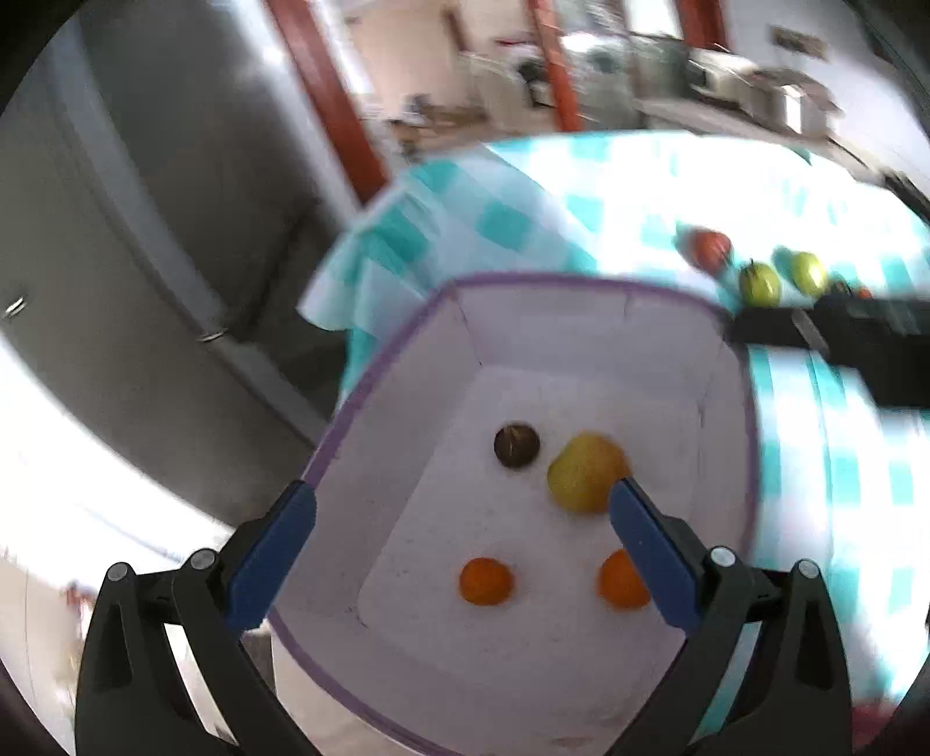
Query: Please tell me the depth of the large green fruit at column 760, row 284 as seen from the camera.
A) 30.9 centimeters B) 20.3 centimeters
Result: A)
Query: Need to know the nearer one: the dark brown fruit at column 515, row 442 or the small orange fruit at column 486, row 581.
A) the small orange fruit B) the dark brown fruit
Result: A)
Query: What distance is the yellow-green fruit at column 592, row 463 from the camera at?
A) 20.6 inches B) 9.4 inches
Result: B)
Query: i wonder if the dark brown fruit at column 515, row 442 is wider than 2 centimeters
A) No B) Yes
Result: B)
